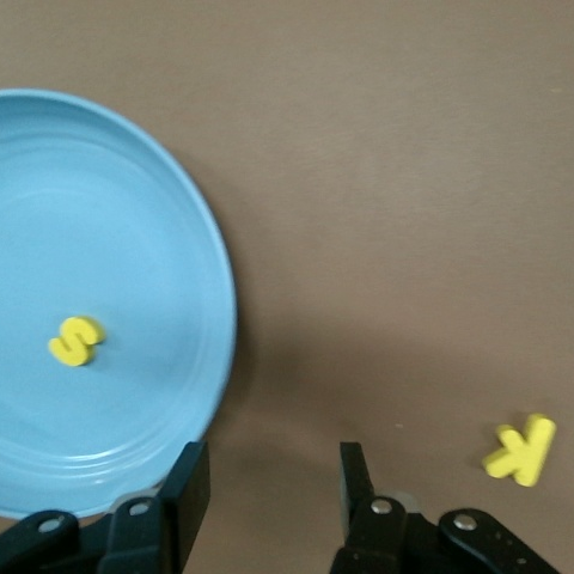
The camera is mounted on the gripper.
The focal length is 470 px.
sideways offset the blue plate @ [56, 214] vs gripper
1. left by 11 centimetres
2. right by 11 centimetres
1. left by 11 centimetres

If the gripper moves 4 centimetres in the direction it points, is it still short of the blue plate @ [56, 214], or not?
1. Yes
2. No
1. Yes

